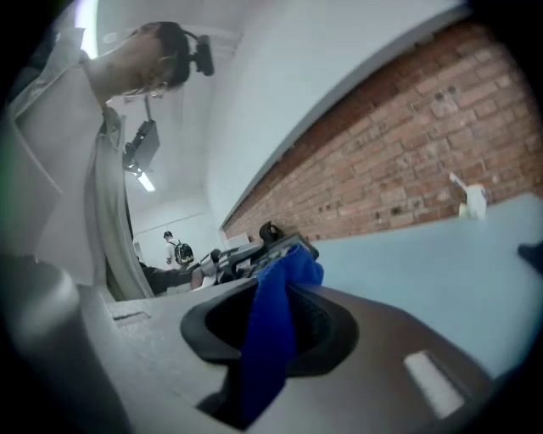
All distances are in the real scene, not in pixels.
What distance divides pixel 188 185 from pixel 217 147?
8.710 feet

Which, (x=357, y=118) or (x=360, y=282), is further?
(x=357, y=118)

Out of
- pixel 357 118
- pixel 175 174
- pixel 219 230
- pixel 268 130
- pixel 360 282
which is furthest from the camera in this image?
pixel 219 230

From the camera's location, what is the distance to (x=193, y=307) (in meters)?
0.058

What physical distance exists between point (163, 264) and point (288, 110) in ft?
14.789

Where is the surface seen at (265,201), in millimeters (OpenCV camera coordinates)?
(-70, -162, 1300)

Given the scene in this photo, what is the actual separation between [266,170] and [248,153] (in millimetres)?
228

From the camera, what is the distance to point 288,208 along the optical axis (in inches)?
41.05

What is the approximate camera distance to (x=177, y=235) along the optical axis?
3.338 m

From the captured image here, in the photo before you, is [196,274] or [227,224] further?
[227,224]

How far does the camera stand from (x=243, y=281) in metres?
0.095

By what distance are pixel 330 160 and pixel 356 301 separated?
2.374 ft

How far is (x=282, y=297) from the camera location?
0.092 metres

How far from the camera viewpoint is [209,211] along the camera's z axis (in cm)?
378.8

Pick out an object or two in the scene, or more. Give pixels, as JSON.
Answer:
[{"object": "cloth", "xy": [270, 339]}, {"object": "calculator", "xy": [269, 256]}]

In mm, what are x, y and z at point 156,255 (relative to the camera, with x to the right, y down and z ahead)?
(-3392, 1129, 2958)

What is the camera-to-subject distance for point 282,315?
8.4 centimetres

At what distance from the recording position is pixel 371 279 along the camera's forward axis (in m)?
0.282
